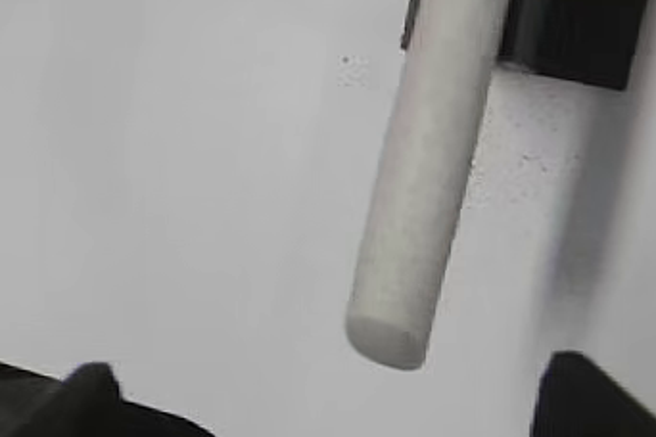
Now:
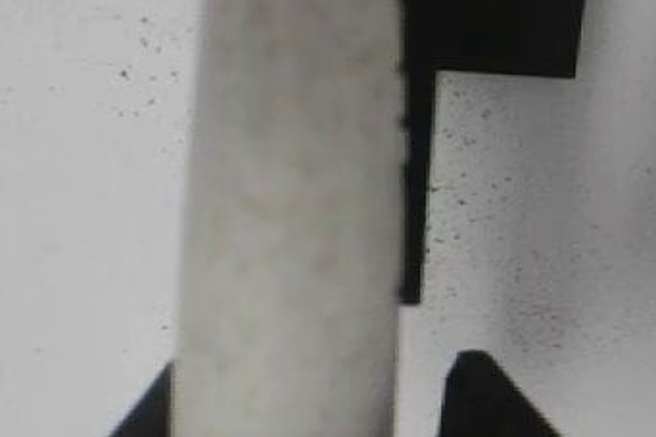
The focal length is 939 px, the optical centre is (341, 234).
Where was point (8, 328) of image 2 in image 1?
[231, 218]
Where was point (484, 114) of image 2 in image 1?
[567, 111]
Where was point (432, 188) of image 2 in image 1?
[526, 156]
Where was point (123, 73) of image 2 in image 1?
[346, 59]
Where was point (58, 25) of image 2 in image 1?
[315, 24]
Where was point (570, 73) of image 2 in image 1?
[623, 88]
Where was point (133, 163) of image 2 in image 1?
[339, 116]
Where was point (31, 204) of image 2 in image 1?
[269, 134]
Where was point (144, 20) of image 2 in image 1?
[367, 26]
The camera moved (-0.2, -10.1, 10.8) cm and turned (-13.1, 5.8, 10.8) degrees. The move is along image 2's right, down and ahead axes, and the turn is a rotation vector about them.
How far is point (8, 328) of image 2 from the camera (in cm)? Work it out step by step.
In image 1: (231, 218)
Lens distortion: small
With the camera's turn undone = (231, 218) rotated by (13.1, -5.8, -10.8) degrees = (107, 29)
Disparity in y = 29 - 328 = -299 px
Pixels from centre = 29 - 234 = -205 px
Depth = (focal length * move down - pixels from centre * move ahead) / disparity = (939 * (-10.1) - (-205) * 10.8) / (-299) = (-9483.9 - (-2214)) / (-299) = -7269.9 / (-299) = 24.3 cm
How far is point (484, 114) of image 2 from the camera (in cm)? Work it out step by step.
In image 1: (567, 111)
Lens distortion: small
With the camera's turn undone = (567, 111) rotated by (13.1, -5.8, -10.8) degrees = (431, -147)
Disparity in y = -147 - 114 = -261 px
Pixels from centre = -147 - 234 = -381 px
Depth = (focal length * move down - pixels from centre * move ahead) / disparity = (939 * (-10.1) - (-381) * 10.8) / (-261) = (-9483.9 - (-4114.8)) / (-261) = -5369.1 / (-261) = 20.6 cm
